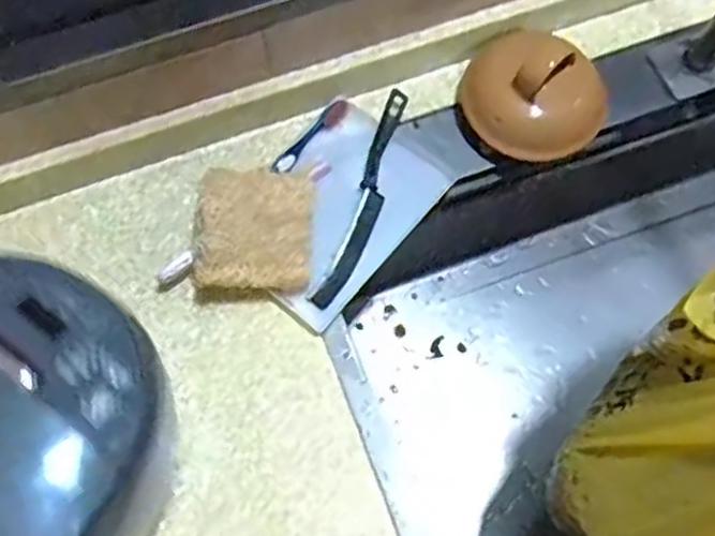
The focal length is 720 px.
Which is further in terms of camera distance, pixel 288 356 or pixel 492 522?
pixel 492 522

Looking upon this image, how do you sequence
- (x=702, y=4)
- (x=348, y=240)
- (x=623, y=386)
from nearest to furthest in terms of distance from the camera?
1. (x=623, y=386)
2. (x=348, y=240)
3. (x=702, y=4)

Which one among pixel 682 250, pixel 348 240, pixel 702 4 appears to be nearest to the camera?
pixel 348 240

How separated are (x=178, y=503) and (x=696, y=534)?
1.214ft

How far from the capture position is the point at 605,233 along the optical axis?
0.88 meters

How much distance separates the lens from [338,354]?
0.61 metres

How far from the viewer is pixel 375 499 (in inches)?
22.07

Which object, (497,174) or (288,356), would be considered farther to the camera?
(497,174)

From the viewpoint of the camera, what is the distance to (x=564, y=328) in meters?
0.82

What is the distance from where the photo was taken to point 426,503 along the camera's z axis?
0.76 metres

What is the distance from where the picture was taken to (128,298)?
62.5 cm

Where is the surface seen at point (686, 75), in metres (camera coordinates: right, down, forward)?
(0.325, -0.190, 0.706)

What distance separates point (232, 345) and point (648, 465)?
13.12 inches

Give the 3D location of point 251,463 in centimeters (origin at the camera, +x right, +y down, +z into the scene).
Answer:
(-8.5, 15.7, 57.3)

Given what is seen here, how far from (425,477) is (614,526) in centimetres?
29.6

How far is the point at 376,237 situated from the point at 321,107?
5.56 inches

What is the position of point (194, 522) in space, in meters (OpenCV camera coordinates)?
(-0.126, 0.197, 0.554)

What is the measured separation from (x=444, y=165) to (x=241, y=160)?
190 millimetres

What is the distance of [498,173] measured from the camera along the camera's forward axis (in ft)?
2.23

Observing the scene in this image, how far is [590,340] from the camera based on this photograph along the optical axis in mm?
813

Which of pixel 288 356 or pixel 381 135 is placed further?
pixel 381 135

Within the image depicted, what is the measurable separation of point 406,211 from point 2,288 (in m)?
0.35

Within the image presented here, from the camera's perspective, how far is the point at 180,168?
2.171 ft
